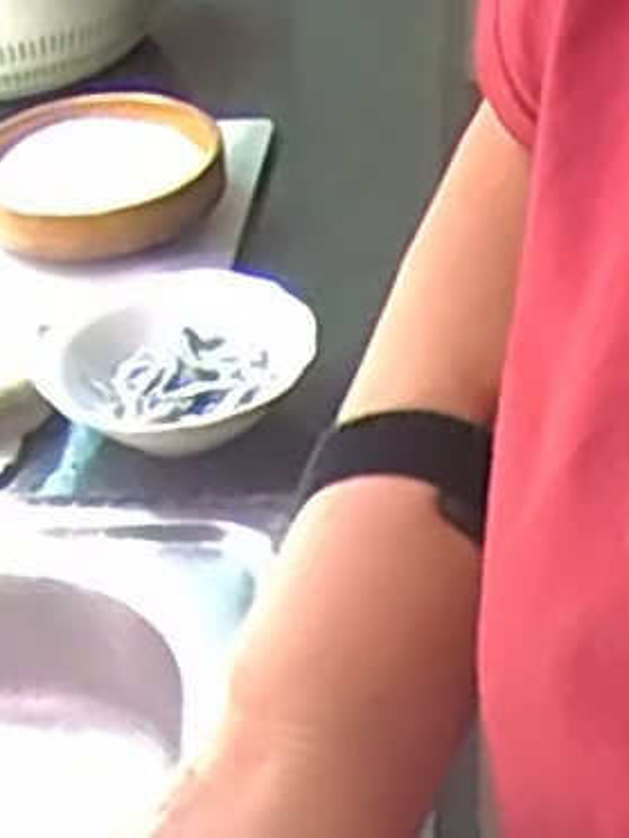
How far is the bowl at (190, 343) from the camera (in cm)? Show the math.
Edge pixels: (50, 405), (316, 317)
Real size ≈ 14.6 cm
Size in pixels = √((316 − 50)² + (405 − 317)²) = 280 px
Focal length ≈ 1430 px
Distance = focal length × real size / size in pixels = 1430 × 14.6 / 280 = 74.6 cm
